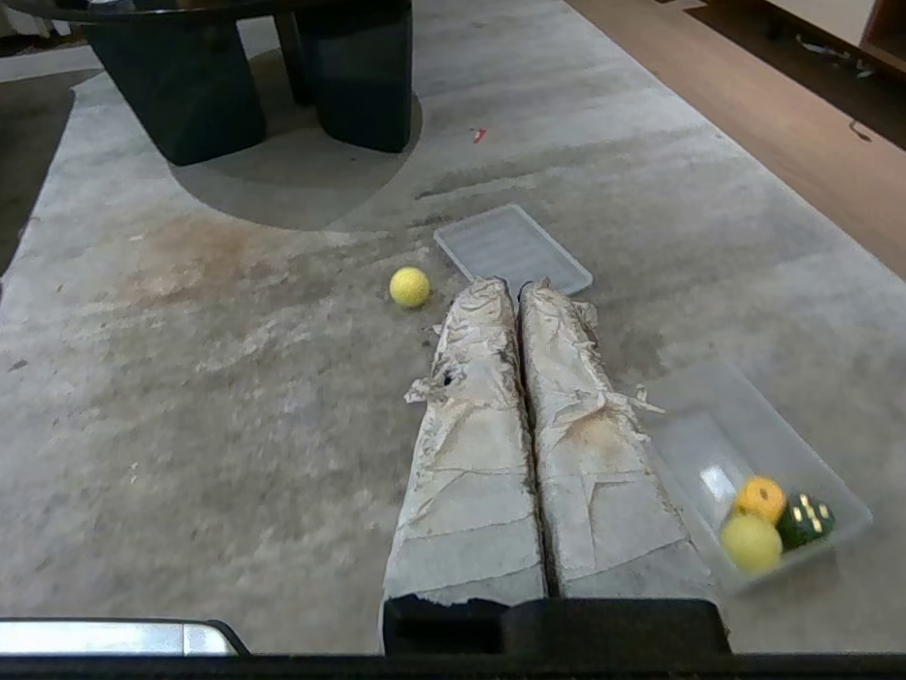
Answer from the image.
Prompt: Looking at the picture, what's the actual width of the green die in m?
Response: 0.062

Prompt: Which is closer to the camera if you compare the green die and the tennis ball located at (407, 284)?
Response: green die

